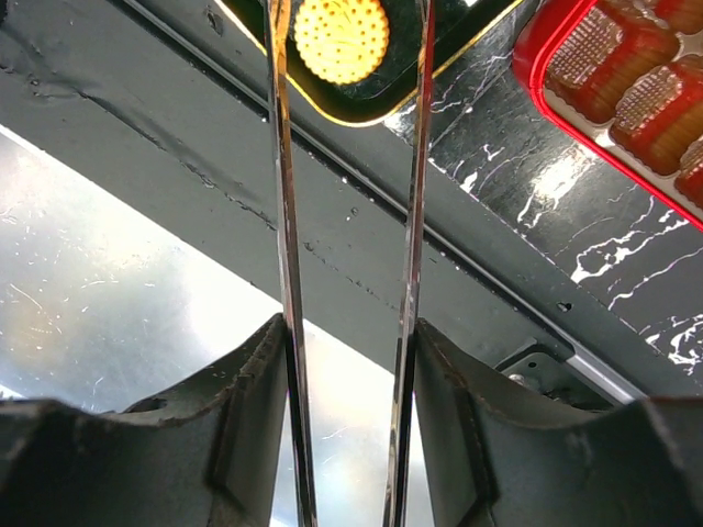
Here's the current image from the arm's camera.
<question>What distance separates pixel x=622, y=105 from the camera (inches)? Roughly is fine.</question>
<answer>9 inches.</answer>
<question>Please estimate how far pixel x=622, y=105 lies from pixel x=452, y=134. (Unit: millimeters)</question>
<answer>89 millimeters.</answer>
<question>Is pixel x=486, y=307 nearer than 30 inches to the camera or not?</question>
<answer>Yep.</answer>
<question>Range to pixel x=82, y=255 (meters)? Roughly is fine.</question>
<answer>0.35 meters.</answer>
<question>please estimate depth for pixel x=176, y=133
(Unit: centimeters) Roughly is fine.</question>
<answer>27 centimeters.</answer>
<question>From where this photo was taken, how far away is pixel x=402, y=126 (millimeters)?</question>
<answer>255 millimeters.</answer>
